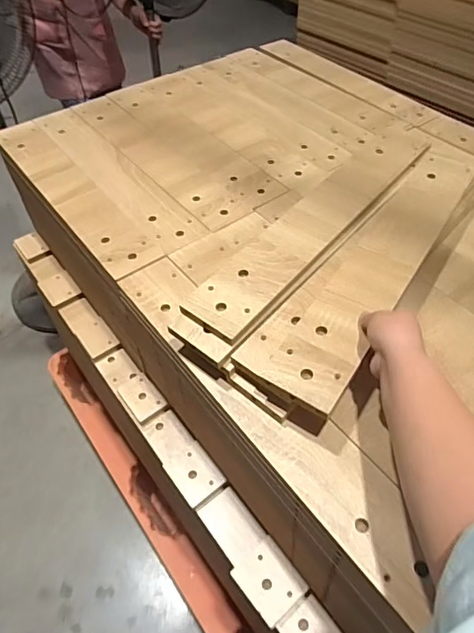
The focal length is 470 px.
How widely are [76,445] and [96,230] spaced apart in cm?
91.8

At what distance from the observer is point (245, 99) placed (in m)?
1.071

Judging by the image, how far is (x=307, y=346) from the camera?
0.557 metres

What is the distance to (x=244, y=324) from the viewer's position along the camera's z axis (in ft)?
1.906

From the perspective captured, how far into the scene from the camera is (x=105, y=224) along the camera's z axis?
0.806 meters

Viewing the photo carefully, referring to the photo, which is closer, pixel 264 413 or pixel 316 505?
pixel 316 505

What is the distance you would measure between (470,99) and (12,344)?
1.712 metres

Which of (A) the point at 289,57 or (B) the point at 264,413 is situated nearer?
(B) the point at 264,413

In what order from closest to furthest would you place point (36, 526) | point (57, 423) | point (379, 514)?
1. point (379, 514)
2. point (36, 526)
3. point (57, 423)

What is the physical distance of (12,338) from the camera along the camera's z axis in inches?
71.09

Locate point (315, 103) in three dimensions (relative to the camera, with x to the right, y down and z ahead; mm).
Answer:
(179, -485, 1039)

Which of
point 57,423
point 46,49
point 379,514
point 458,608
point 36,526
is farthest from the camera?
point 46,49

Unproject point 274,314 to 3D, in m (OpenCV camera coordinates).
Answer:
(0.050, -0.003, 0.610)

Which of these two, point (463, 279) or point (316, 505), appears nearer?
point (316, 505)

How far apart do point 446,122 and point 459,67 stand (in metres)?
0.322

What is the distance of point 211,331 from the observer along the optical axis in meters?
0.594

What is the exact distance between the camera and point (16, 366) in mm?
1727

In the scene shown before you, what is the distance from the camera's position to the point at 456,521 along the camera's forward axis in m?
0.341

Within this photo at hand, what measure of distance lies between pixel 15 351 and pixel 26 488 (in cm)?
54.4

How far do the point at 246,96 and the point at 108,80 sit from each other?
1170 millimetres

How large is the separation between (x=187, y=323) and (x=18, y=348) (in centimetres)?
139.1

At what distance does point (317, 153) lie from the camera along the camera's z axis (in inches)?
36.27

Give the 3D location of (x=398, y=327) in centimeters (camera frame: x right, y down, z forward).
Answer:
(16.8, 1.1, 48.2)
